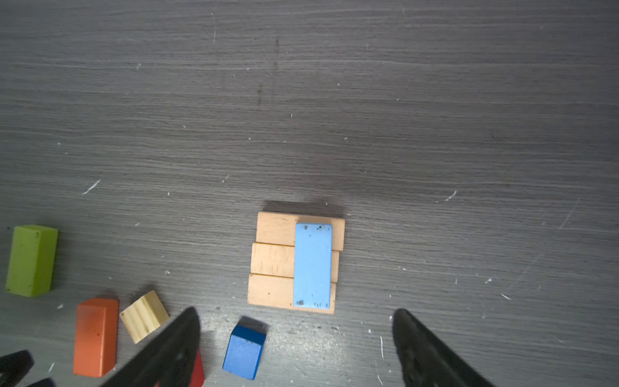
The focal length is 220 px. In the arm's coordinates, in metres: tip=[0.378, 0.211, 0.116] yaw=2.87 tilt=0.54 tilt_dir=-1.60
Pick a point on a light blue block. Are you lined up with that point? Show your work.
Light blue block: at (313, 265)
Spot straight below the gripper: (311, 269)
Gap right in the image ≈ 0.001 m
Gap up in the image ≈ 0.002 m
Image right, in the arm's axes = (cos(yaw), sin(yaw)) = (cos(2.87), sin(2.87)) = (-0.963, 0.268)
Image up, in the arm's axes = (-sin(yaw), cos(yaw)) = (-0.268, -0.963)
Move = gap right * image right + gap up * image up = 0.001 * (-0.963, 0.268) + 0.002 * (-0.268, -0.963) = (-0.001, -0.002) m
New position = tip + move = (0.378, 0.211) + (-0.001, -0.002) = (0.377, 0.209) m
Distance to move = sqrt((-0.001)^2 + (-0.002)^2) = 0.002 m
Lined up (within 0.02 m)? 0.002 < 0.02, so yes
